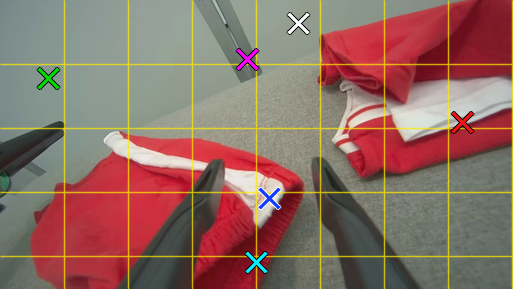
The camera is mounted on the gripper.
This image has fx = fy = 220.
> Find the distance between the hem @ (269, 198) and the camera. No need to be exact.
13 cm or so.
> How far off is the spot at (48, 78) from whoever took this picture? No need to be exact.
61 cm or so.
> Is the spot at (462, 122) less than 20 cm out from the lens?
yes
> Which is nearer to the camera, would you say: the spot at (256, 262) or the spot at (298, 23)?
It looks like the spot at (256, 262) is nearer.
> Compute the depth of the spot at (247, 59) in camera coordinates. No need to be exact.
That's 59 cm.
